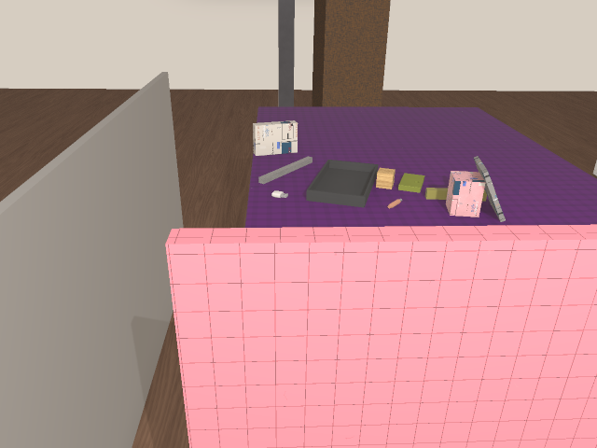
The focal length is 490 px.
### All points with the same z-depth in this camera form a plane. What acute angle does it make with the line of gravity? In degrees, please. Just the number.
26

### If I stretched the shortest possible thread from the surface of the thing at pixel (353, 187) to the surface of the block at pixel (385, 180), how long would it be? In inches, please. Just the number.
0.3

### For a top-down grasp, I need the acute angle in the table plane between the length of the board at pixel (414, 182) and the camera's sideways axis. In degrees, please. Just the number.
71

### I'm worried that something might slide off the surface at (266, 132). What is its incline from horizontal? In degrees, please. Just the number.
90

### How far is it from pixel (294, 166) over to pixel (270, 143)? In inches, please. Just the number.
5.2

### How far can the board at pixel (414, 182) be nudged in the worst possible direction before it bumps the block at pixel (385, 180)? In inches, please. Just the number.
0.5

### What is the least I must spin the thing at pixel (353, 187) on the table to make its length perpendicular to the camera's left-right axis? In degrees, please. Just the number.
15

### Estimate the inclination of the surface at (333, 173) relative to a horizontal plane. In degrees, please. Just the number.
1

